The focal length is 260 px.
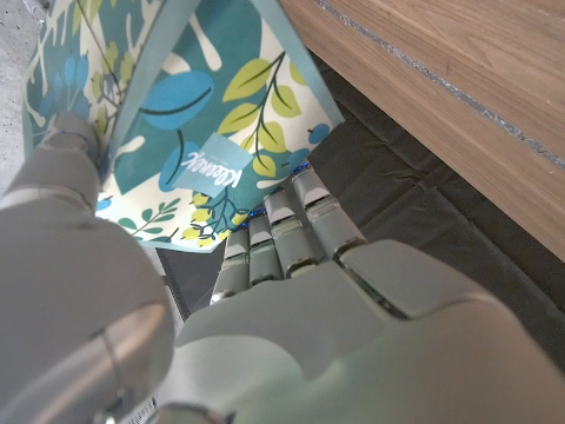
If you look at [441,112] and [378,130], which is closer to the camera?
[441,112]

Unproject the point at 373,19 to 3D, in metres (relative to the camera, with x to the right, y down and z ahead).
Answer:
(0.132, -0.261, 0.412)

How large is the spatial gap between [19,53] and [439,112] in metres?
1.01

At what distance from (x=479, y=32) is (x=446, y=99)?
5.69 inches

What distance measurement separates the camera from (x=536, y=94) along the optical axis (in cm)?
28.5

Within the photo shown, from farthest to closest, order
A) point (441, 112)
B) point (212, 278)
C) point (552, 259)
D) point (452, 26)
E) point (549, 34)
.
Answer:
1. point (212, 278)
2. point (552, 259)
3. point (441, 112)
4. point (452, 26)
5. point (549, 34)

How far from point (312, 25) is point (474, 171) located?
1.491 ft

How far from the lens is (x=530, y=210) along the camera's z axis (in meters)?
0.47

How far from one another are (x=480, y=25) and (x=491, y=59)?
0.124 ft

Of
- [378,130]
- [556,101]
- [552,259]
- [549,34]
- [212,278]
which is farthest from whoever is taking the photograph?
[212,278]

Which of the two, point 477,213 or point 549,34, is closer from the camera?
point 549,34

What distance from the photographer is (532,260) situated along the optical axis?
0.54 metres

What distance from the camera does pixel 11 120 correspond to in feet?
2.40

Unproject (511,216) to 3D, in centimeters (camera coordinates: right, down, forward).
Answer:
(42.4, 0.8, 54.2)

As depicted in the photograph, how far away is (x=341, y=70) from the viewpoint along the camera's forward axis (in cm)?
70.3

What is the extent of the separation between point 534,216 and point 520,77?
29.0 cm

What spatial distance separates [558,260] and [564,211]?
190 millimetres

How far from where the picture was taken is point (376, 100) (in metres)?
0.67

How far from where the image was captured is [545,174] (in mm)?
367

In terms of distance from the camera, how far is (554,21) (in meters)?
0.22

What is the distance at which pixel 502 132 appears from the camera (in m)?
0.37

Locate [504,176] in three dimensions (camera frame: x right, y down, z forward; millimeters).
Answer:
(343, -51, 453)

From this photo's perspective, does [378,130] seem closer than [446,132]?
No
